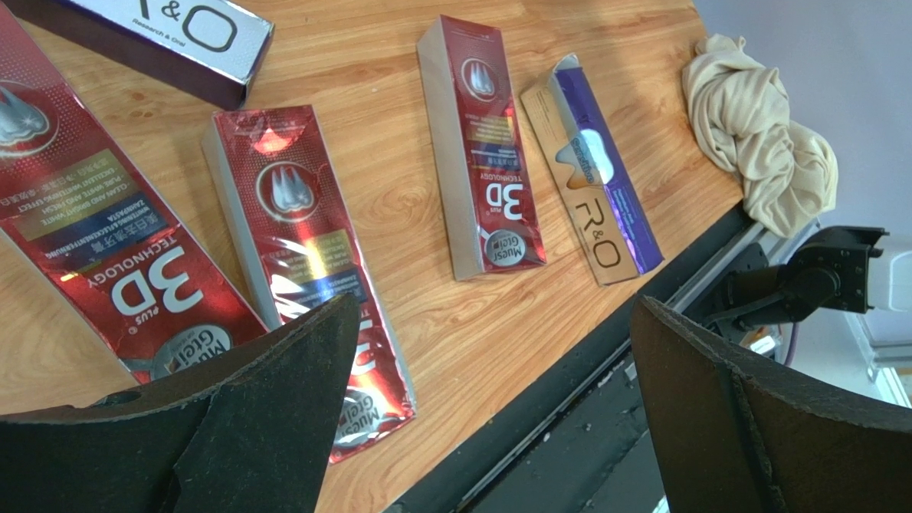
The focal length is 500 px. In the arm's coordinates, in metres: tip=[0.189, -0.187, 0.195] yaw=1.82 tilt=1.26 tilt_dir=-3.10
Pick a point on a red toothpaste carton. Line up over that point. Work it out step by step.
Red toothpaste carton: pixel (89, 222)
Where the gripper would land: (321, 359)
Error right in the picture ~ -0.120 m
Error up in the picture ~ 0.047 m
Picture right, in the arm's axes = (cos(yaw), sin(yaw)) = (cos(1.82), sin(1.82)) = (-0.247, 0.969)
Picture up, in the arm's axes = (-sin(yaw), cos(yaw)) = (-0.969, -0.247)
Move = error right * picture right + error up * picture up = -0.120 * (-0.247, 0.969) + 0.047 * (-0.969, -0.247) = (-0.016, -0.128) m
New position = tip + move = (0.189, -0.187) + (-0.016, -0.128) = (0.173, -0.315) m
Length of the move = sqrt((-0.016)**2 + (-0.128)**2) = 0.129 m
Lined up to begin with (within 0.02 m)? 0.129 >= 0.02, so no
